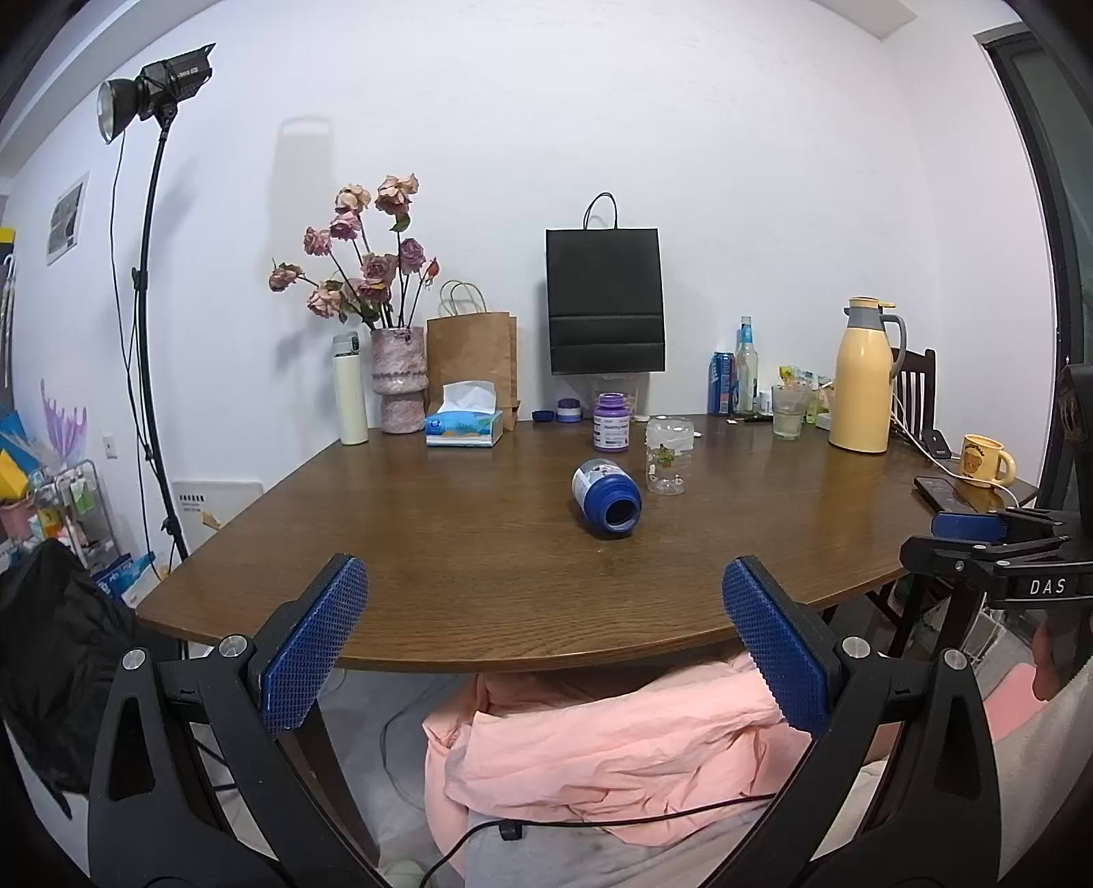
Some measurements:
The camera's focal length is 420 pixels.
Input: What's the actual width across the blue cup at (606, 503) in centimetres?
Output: 6.7 cm
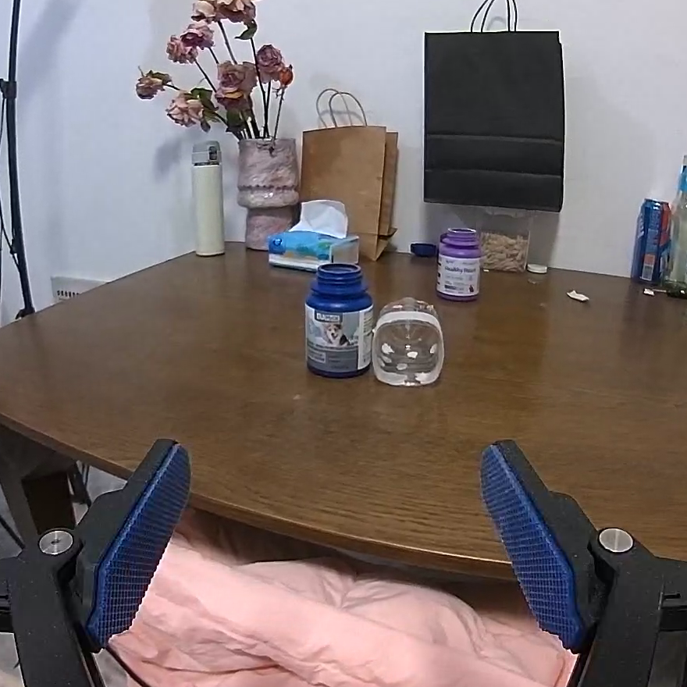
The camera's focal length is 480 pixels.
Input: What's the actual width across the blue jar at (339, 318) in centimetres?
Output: 6.3 cm
